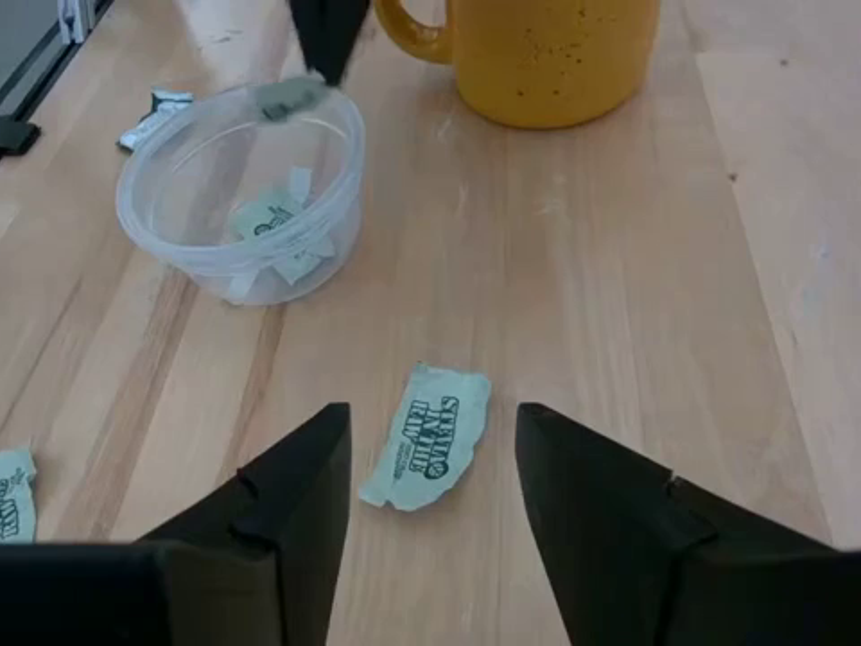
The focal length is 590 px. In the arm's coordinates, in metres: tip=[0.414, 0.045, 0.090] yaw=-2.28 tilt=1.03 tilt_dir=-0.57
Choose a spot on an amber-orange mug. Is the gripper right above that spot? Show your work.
Amber-orange mug: at (546, 56)
Going straight down, the gripper lands at: (476, 566)
Offset right in the picture ≈ 0.053 m
Offset up in the picture ≈ 0.195 m
Picture right, in the arm's axes = (cos(yaw), sin(yaw)) = (cos(-2.28), sin(-2.28)) = (-0.651, -0.759)
Picture up, in the arm's axes = (-sin(yaw), cos(yaw)) = (0.759, -0.651)
Move = offset right · picture right + offset up · picture up = 0.053 · (-0.651, -0.759) + 0.195 · (0.759, -0.651) = (0.114, -0.167) m
New position = tip + move = (0.414, 0.045) + (0.114, -0.167) = (0.528, -0.122) m
Length of the move = √(0.114² + (-0.167)²) = 0.202 m
Lined up (within 0.02 m)? 0.202 ≥ 0.02, so no
